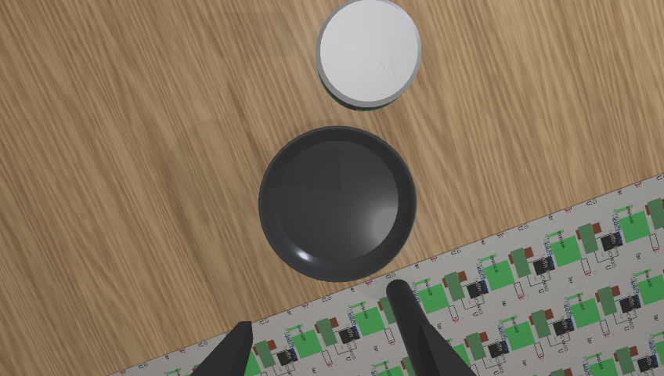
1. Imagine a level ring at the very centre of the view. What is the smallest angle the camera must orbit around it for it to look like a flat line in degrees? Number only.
83
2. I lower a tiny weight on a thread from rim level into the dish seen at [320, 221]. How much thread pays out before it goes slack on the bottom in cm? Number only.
2.2
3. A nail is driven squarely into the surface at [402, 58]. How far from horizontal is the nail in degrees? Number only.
90
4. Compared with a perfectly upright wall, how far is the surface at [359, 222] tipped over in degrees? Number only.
90
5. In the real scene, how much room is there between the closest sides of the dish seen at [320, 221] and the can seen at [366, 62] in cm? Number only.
1.7
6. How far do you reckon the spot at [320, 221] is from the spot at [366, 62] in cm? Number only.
14.5
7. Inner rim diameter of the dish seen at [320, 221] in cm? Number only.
13.5
